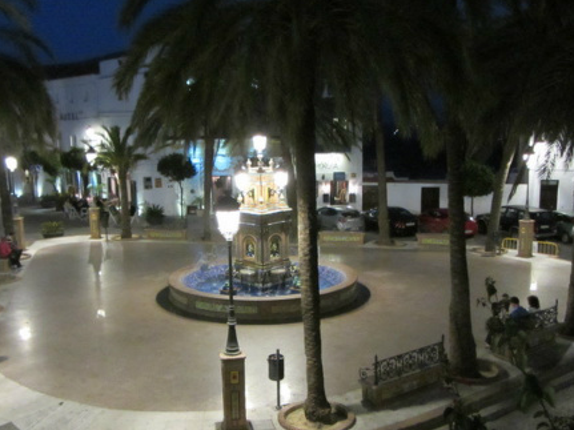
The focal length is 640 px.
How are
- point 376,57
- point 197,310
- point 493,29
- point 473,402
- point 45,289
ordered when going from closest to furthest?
point 376,57
point 473,402
point 493,29
point 197,310
point 45,289

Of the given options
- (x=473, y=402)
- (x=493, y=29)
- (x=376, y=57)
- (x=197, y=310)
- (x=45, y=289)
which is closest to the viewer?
(x=376, y=57)

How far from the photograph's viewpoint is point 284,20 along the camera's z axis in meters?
8.69

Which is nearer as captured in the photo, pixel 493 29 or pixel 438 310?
pixel 493 29

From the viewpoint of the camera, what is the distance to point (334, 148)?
23.6 meters

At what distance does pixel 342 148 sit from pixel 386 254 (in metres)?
4.32

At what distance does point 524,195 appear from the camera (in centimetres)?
3541

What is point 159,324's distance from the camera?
14.6 metres

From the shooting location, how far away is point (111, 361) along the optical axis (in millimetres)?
12133

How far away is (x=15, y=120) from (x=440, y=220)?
18.7 meters

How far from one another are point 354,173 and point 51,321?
987 inches

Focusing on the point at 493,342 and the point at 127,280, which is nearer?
the point at 493,342

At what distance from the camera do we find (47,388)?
10873 millimetres

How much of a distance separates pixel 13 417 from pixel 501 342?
7.94m

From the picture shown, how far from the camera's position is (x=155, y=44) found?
9.22 metres

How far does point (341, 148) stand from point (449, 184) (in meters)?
13.4

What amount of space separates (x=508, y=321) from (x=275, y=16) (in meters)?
5.52

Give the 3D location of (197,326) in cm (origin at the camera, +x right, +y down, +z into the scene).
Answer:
(-202, 253, 1437)

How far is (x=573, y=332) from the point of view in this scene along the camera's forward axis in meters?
13.0

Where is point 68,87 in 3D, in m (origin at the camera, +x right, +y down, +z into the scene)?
(-15.14, -8.85, 44.38)

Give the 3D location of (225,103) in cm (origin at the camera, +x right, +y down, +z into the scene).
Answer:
(-91, -165, 955)

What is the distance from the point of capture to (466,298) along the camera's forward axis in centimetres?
1088

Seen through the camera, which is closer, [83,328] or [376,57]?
[376,57]
